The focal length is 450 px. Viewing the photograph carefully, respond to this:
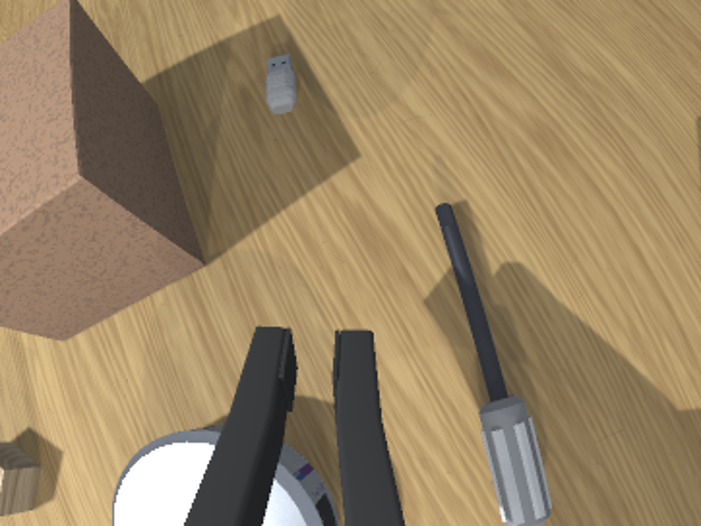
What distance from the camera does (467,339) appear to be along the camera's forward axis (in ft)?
0.563

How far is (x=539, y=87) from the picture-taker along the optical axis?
0.200m

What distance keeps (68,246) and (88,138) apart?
37 mm

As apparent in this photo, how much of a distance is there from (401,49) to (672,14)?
19.2cm

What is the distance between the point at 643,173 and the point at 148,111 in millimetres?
246

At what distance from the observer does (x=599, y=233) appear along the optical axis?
17.6 centimetres

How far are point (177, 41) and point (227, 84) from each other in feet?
0.194

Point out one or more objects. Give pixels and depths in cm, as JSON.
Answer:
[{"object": "box", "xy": [49, 186], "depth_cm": 10.8}, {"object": "screwdriver", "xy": [502, 412], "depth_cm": 14.5}, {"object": "plug", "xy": [279, 84], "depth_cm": 20.5}, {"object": "block", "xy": [2, 478], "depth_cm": 14.8}]

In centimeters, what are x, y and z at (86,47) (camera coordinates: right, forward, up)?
(-10.4, 13.9, 8.3)

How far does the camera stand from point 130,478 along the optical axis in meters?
0.136

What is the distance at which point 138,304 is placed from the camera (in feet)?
0.630

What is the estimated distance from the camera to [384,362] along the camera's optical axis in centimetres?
17.3

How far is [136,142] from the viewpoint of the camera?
0.164 m

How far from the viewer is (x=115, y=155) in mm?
137

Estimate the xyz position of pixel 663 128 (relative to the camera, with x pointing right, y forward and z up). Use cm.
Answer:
(16.3, 18.6, 7.0)
